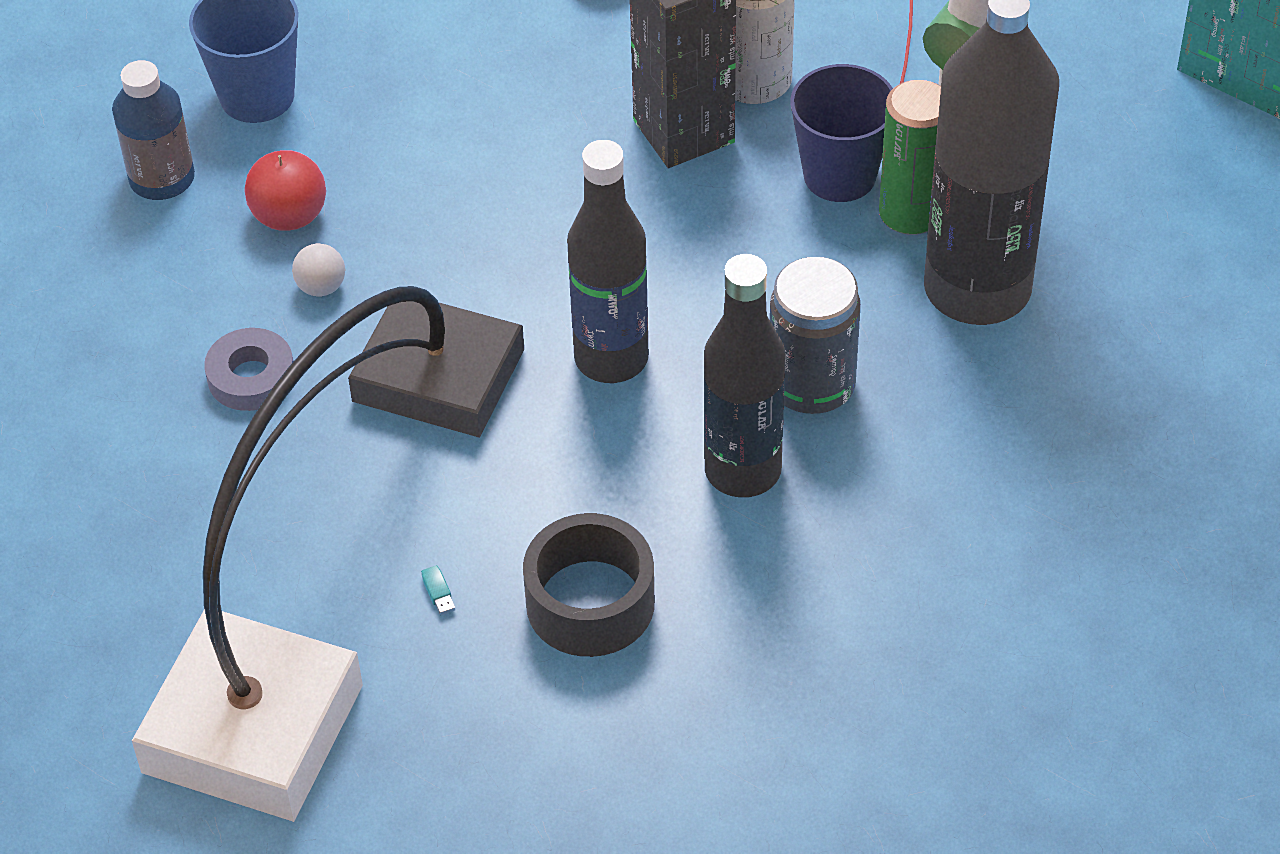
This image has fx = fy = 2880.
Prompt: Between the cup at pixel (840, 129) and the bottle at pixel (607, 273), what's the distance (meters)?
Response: 0.33 meters.

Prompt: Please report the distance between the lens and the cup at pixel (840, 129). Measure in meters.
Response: 2.42 meters.

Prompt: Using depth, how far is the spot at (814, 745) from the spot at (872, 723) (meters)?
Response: 0.05 meters.

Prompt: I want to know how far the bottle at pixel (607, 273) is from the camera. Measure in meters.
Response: 2.18 meters.

